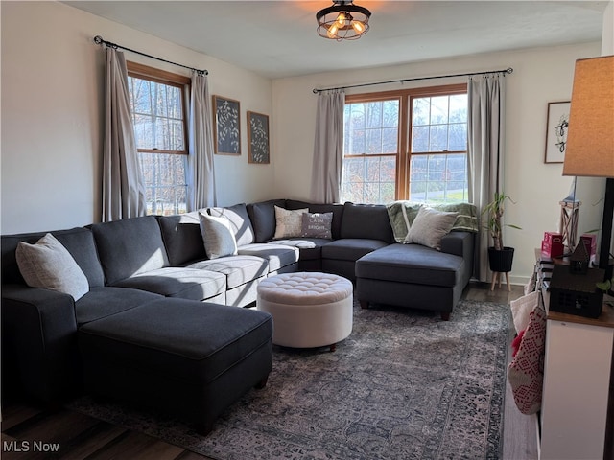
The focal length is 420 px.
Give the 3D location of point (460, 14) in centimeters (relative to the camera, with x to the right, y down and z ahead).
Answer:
(120, -168, 328)

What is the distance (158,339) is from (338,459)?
98 cm

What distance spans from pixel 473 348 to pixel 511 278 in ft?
6.50

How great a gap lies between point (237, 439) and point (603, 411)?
1.48 metres

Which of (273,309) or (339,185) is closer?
(273,309)

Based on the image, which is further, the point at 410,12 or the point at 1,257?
the point at 410,12

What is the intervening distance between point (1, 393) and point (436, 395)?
2345 mm

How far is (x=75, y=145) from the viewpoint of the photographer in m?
3.20

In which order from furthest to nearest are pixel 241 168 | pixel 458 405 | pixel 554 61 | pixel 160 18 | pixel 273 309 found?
1. pixel 241 168
2. pixel 554 61
3. pixel 160 18
4. pixel 273 309
5. pixel 458 405

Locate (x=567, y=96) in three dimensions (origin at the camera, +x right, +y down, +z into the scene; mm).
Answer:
(2598, -1335, 4199)

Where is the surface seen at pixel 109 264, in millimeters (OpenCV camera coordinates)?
(-1432, 247, 3059)

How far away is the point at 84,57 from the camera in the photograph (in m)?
3.23

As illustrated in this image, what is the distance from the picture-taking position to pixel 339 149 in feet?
17.1

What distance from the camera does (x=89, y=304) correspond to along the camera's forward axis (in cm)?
246

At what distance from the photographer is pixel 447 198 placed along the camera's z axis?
4.79 m

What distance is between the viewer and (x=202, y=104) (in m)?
4.28

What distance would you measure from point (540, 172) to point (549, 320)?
135 inches

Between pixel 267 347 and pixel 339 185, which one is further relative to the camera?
pixel 339 185

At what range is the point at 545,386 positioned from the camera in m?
1.50

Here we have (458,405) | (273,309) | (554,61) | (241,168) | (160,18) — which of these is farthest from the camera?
(241,168)

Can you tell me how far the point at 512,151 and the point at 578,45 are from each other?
1.12 meters

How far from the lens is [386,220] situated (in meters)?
4.77

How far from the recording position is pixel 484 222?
454cm
